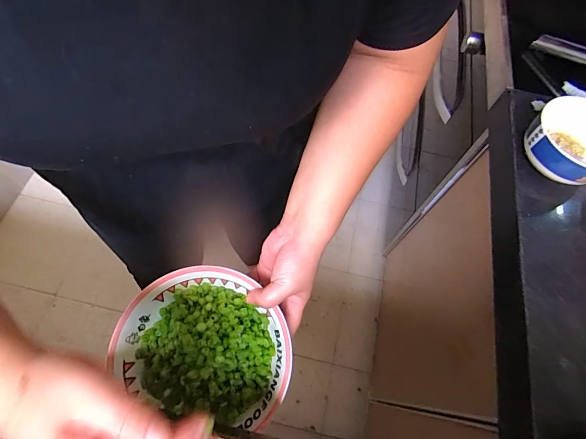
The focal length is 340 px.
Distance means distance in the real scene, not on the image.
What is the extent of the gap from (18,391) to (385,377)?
1.214 m

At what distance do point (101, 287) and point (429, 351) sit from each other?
1.106 metres

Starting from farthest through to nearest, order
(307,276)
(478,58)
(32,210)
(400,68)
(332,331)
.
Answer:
(32,210) > (332,331) > (478,58) > (307,276) > (400,68)

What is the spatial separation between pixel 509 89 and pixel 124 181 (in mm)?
517

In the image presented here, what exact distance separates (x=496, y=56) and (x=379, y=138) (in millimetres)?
374

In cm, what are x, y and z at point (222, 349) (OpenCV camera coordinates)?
(-7.0, 13.1, 34.3)

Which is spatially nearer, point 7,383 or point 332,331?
point 7,383

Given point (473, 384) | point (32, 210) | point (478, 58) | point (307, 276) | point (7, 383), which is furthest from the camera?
point (32, 210)

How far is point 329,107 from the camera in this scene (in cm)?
33.6

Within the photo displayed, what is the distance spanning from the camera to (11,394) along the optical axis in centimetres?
18.5

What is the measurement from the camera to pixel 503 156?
0.451 metres

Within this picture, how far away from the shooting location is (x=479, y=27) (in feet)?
2.172

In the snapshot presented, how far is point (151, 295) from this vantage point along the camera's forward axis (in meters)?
0.368

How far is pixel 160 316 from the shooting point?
382 mm

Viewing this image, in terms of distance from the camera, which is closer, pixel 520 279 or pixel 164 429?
pixel 164 429

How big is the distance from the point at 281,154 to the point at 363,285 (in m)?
0.860

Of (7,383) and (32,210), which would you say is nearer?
(7,383)

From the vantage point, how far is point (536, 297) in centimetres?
34.9

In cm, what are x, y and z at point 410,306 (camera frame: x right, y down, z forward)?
(41.8, 31.1, 120.5)

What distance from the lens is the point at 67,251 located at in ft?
3.936

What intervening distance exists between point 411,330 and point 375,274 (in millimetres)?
235

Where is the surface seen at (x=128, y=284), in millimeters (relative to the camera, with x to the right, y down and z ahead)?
(-555, 222, 1165)

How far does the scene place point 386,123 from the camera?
0.317 m
